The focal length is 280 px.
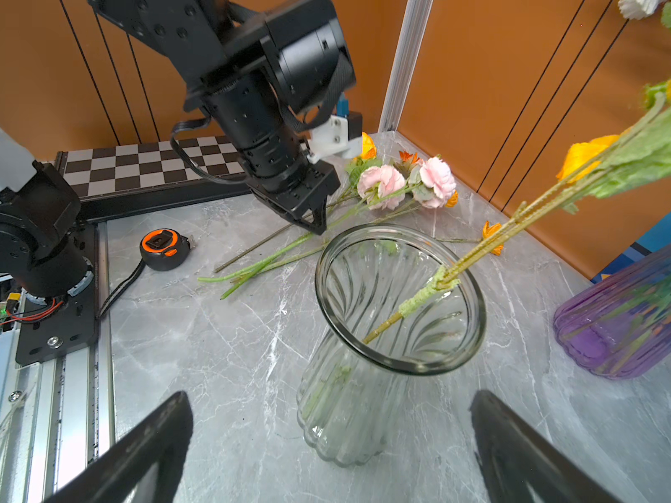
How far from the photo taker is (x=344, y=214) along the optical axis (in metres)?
0.530

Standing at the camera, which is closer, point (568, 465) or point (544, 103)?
point (568, 465)

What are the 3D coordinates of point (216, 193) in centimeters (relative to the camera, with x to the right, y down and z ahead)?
(-22.0, -10.0, 51.2)

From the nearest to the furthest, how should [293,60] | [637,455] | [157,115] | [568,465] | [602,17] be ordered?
[568,465] < [293,60] < [637,455] < [602,17] < [157,115]

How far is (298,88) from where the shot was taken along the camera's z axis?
219 millimetres

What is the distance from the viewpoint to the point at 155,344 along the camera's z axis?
336mm

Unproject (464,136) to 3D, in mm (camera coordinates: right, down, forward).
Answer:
(312, -265, 686)

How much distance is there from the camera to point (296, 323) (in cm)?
37.9

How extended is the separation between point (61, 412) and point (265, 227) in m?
0.319

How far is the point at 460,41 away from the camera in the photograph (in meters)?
0.628

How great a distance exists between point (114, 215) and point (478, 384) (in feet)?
1.917

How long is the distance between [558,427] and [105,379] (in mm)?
515

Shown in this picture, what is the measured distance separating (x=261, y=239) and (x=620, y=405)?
0.536m

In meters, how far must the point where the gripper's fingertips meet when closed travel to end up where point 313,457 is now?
0.243

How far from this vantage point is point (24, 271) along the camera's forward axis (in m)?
0.292

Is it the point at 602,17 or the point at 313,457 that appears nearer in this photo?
the point at 313,457

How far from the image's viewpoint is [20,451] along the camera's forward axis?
0.258 metres

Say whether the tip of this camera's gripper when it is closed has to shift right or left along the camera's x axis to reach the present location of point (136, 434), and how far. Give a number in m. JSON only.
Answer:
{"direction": "left", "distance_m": 0.049}

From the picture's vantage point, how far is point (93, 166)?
18.70 inches

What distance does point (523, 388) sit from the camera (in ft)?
1.199

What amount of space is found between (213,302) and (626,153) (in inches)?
15.87

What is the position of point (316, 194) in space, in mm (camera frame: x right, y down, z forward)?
(-20, -55, 287)

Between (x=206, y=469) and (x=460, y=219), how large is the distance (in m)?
0.552

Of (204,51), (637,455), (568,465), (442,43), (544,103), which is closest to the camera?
(568,465)

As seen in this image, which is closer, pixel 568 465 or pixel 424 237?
pixel 568 465

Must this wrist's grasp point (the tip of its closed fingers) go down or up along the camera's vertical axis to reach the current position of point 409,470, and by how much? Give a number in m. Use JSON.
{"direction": "down", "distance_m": 0.159}

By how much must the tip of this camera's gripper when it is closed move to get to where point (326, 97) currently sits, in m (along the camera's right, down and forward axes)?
(-0.005, -0.165, 0.130)
